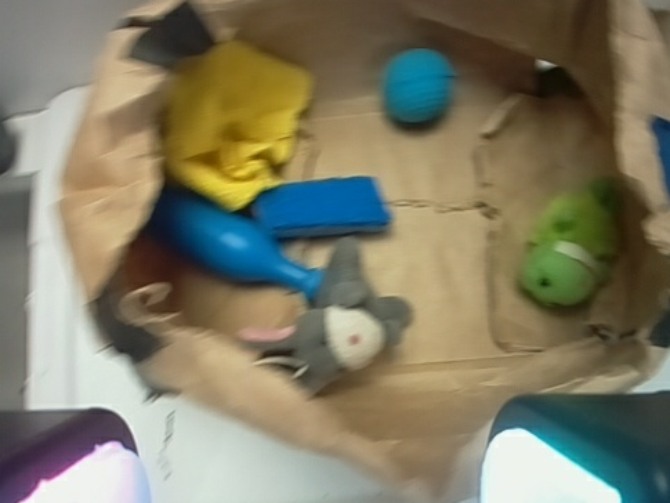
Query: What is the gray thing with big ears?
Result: It is a plush mouse.
Query: At what distance from the camera does the ball near (x=417, y=86) appear? Use a full sentence.
Result: The ball near (x=417, y=86) lies at roughly 25.1 cm from the camera.
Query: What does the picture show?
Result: An open brown paper bag holds a yellow cloth, a blue bowling pin, a blue block, a ball and two soft toys, with the gripper at the bottom edge.
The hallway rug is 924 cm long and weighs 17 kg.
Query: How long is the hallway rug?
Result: The hallway rug is 924 cm long.
Query: please estimate depth for the surface at (x=648, y=330)
Use a full sentence.
Result: In this image, the depth of the surface at (x=648, y=330) is roughly 13.5 cm.
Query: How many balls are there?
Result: One ball
Query: Determine whether the surface at (x=155, y=355) or the surface at (x=372, y=190) is closer to the camera. Use a full sentence.
Result: Of the surface at (x=155, y=355) and the surface at (x=372, y=190), the one in front from the camera's view is the surface at (x=155, y=355).
Query: Which lies at the greater depth: the surface at (x=652, y=127) or the surface at (x=133, y=404)? Use a full sentence.
Result: Between the surface at (x=652, y=127) and the surface at (x=133, y=404), the greater distance from the camera belongs to the surface at (x=133, y=404).
